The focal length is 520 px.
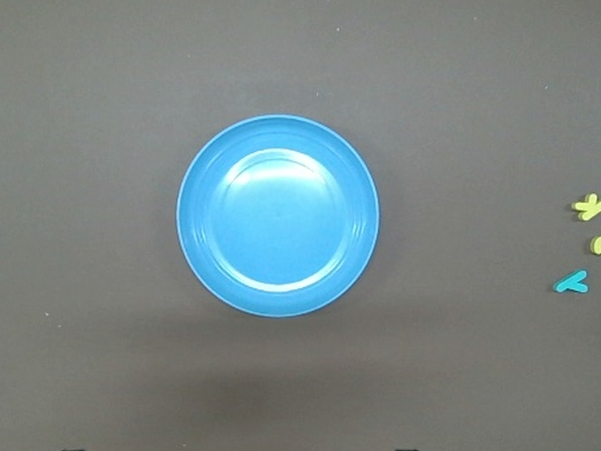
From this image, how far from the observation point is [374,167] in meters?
0.536

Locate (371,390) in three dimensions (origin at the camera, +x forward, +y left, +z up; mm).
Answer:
(546, -76, -177)

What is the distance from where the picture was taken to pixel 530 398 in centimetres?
55.6

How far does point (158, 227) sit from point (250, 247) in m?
0.097

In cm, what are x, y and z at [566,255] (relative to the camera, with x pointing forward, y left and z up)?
(55.1, -27.8, -3.2)

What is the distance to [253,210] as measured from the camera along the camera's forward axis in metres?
0.522

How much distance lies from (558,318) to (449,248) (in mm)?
141

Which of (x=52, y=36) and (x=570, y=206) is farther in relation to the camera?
(x=570, y=206)

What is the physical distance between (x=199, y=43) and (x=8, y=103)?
0.201 metres

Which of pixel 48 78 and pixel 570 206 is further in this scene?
pixel 570 206

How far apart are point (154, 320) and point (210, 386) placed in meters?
0.092

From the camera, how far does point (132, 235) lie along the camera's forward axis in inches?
20.65

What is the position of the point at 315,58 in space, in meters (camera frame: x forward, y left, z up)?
(0.528, -0.014, 0.165)

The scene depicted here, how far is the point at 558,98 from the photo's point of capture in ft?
1.783

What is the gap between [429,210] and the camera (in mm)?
541

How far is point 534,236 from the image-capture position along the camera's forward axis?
0.549 metres

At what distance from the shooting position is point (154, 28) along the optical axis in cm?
51.7

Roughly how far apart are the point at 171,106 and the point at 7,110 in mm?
165

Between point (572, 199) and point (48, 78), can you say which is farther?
point (572, 199)

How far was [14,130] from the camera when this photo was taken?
20.19 inches

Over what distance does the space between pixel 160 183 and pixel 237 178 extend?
7.8 cm
